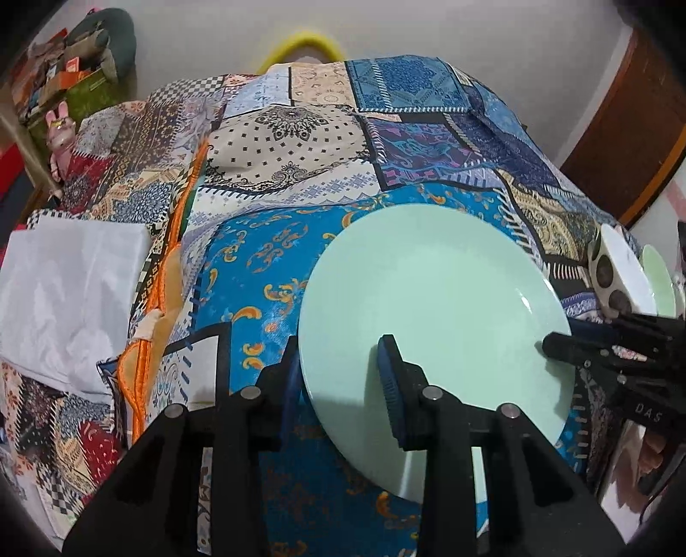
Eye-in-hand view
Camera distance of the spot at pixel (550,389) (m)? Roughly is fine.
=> 0.12 metres
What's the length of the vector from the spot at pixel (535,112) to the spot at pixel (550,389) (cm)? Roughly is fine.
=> 206 centimetres
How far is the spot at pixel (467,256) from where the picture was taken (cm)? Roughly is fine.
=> 16 centimetres
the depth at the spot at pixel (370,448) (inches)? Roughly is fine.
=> 4 inches
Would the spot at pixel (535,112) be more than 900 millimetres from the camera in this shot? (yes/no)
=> yes
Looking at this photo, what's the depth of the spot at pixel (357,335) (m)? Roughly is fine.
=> 0.12 metres
